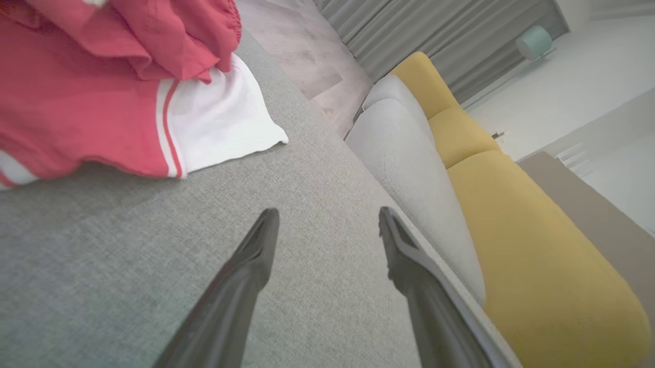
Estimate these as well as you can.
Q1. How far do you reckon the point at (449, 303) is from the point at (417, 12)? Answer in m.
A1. 3.755 m

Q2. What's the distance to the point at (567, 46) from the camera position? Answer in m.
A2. 2.432 m

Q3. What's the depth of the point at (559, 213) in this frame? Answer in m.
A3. 0.879 m

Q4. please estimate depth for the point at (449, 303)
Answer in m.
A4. 0.064 m

